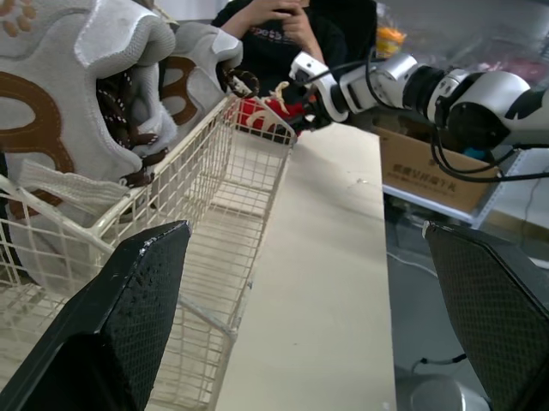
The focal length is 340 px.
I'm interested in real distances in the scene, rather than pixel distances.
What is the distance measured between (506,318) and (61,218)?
0.140m

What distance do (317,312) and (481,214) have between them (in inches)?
60.24

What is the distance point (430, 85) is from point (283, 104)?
20.6 cm

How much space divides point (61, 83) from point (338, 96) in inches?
16.30

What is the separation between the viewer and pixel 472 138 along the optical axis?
36.3cm

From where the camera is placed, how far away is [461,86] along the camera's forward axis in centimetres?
36.9

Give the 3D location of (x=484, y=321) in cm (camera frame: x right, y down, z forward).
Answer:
(4.5, 2.5, 7.1)

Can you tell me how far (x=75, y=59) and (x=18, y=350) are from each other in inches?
7.08

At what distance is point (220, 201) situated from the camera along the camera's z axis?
38.6cm

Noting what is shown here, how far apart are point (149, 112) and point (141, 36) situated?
3.3cm

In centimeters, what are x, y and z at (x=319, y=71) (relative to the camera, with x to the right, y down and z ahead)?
(6.5, -19.0, 47.9)

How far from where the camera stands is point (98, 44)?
0.121 m

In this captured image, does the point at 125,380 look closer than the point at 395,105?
Yes

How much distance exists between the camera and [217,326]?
0.155 metres

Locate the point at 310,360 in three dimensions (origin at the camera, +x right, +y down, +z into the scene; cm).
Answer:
(2.9, 12.0, 25.8)

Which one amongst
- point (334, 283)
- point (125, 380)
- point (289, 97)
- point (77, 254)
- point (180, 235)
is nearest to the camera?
point (125, 380)

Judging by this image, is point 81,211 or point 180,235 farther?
point 81,211

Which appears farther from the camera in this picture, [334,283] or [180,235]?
[334,283]

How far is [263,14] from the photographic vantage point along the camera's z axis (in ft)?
3.005

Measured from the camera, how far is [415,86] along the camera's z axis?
0.408m

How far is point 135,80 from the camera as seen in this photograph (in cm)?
14.5

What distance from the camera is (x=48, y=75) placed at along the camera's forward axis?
124mm

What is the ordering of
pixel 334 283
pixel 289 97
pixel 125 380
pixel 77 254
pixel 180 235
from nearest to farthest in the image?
pixel 125 380 < pixel 180 235 < pixel 77 254 < pixel 334 283 < pixel 289 97
